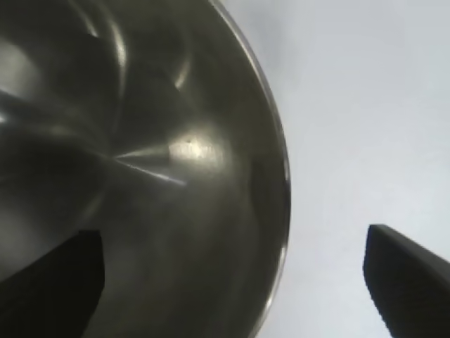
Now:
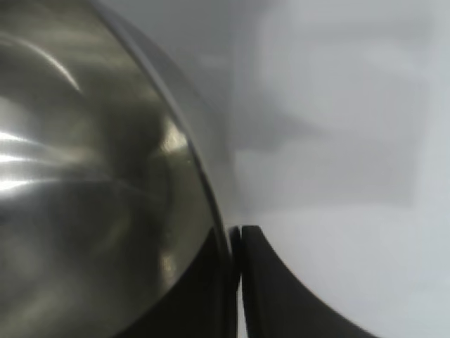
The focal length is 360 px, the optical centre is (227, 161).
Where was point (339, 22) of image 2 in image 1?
[254, 20]
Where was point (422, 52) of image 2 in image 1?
[313, 55]
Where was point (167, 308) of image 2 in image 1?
on the gripper
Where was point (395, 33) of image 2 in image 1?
[295, 37]
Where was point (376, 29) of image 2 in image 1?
[282, 31]
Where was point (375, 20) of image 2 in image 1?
[281, 24]
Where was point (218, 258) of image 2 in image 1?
on the gripper
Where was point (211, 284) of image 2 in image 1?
on the gripper
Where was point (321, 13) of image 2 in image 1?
[240, 9]
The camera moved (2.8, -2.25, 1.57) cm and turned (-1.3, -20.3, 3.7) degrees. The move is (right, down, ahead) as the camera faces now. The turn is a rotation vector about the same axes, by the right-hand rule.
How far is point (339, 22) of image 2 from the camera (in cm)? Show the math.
In image 1: (254, 20)
Lens distortion: small
With the camera's turn undone = (254, 20) rotated by (1.3, 20.3, -3.7) degrees = (382, -9)
Disparity in x = 382 - 339 = 43 px
Pixels from centre = 382 - 227 = 155 px
Depth = (focal length * move right - pixels from centre * move ahead) / disparity = (360 * 2.8 - 155 * 1.57) / 43 = (1008 - 243.35) / 43 = 764.65 / 43 = 17.8 cm
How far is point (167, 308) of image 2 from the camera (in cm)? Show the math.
In image 1: it moves with the camera, so can't triangulate
Depth ≈ 7.3 cm
